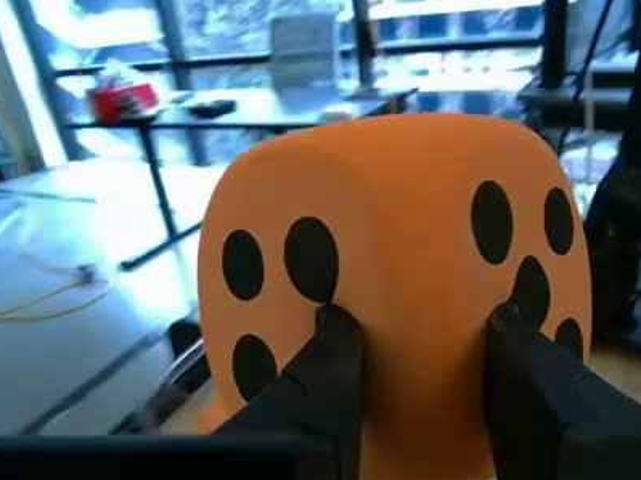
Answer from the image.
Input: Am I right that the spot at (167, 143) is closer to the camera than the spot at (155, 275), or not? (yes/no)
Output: no
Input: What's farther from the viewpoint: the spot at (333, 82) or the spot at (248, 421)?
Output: spot at (333, 82)
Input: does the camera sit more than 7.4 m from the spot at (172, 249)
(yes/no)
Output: no
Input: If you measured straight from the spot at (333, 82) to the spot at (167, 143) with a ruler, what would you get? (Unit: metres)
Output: 1.96
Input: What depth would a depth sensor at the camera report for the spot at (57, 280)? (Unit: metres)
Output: 2.92
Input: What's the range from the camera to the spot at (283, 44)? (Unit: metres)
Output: 2.86
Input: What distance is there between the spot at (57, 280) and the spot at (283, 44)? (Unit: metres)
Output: 1.78
